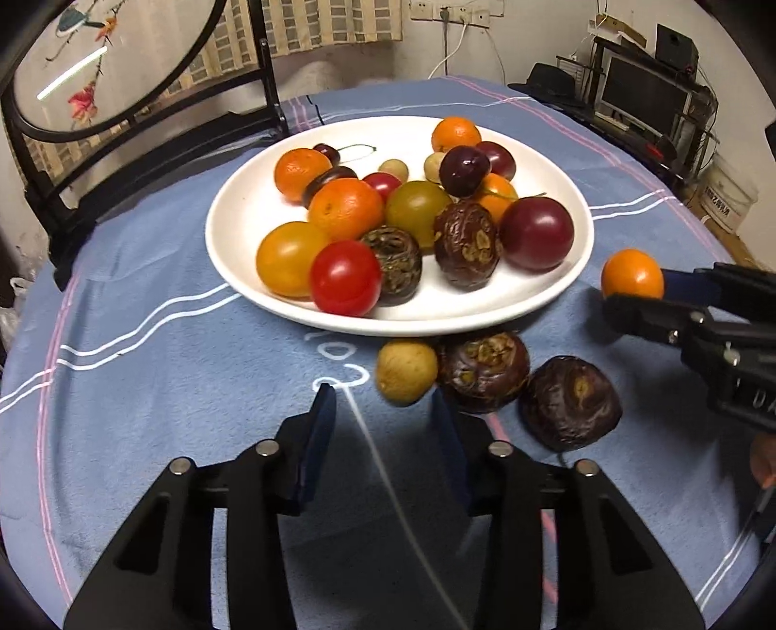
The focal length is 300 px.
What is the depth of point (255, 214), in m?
0.19
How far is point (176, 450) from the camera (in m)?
0.11
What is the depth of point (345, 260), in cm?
10.8
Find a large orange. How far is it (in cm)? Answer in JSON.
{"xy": [297, 167], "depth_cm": 17.9}
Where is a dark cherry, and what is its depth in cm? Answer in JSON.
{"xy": [464, 167], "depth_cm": 13.1}
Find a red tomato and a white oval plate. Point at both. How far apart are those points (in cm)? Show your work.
Red tomato: at (346, 276), depth ≈ 10.7 cm
White oval plate: at (249, 206), depth ≈ 19.1 cm
Difference across the image ≈ 10.8 cm
Depth difference = 19.1 - 10.7 = 8.4 cm
Distance = sqrt(difference across the image^2 + depth difference^2) = sqrt(10.8^2 + 8.4^2) = 13.7 cm
